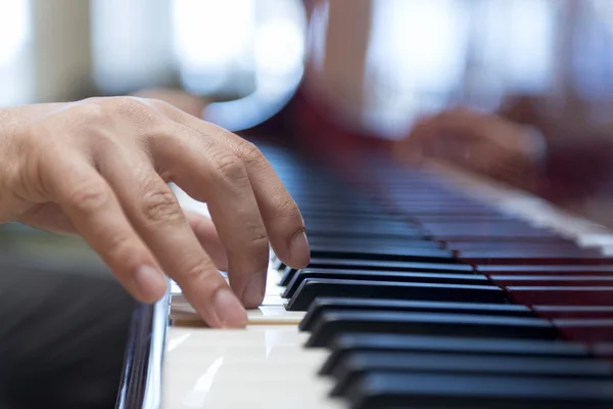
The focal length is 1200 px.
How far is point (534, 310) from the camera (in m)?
0.478
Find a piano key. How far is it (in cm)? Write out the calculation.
Location: (448, 347)
Endpoints: (331, 347), (588, 351)
Size in the image = √((588 - 331)² + (351 - 347)²) = 257 px
Real size ≈ 9.3 cm
Depth = focal length · real size / size in the image = 1200 · 9.3 / 257 = 43.4 cm
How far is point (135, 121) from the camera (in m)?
0.504
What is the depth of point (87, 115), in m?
0.496
